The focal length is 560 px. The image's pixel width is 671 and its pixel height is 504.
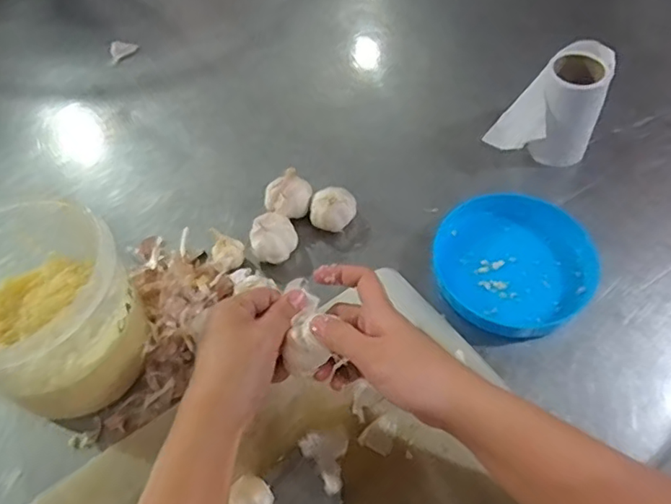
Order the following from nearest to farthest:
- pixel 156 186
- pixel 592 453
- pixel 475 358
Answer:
pixel 592 453 → pixel 475 358 → pixel 156 186

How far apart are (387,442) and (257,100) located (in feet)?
1.463

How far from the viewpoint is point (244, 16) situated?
755 millimetres

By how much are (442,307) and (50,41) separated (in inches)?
25.11

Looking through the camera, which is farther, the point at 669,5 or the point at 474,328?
the point at 669,5

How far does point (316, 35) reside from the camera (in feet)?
2.411

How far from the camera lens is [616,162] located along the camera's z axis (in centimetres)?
58.9

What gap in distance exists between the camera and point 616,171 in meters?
0.583

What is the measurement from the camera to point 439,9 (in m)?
0.750

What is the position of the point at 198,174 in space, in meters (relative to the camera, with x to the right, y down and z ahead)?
(-0.155, -0.087, 0.633)

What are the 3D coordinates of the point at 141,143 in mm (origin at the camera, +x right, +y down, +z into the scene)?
(-226, -126, 652)

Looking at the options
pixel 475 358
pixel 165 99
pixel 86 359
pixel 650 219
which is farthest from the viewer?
pixel 165 99

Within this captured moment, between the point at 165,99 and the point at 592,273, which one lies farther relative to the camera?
the point at 165,99

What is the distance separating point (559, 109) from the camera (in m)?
0.541

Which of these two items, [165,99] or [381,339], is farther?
[165,99]

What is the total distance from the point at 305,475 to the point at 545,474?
170 mm

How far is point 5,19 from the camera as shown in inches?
31.32

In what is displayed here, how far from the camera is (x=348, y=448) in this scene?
1.362 ft

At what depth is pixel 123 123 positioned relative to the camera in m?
0.667

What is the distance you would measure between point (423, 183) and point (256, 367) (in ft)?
1.017

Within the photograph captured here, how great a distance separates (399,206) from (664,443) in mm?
308

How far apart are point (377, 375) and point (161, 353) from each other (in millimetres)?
208

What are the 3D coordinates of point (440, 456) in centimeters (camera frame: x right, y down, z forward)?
(7.9, 15.3, 42.1)
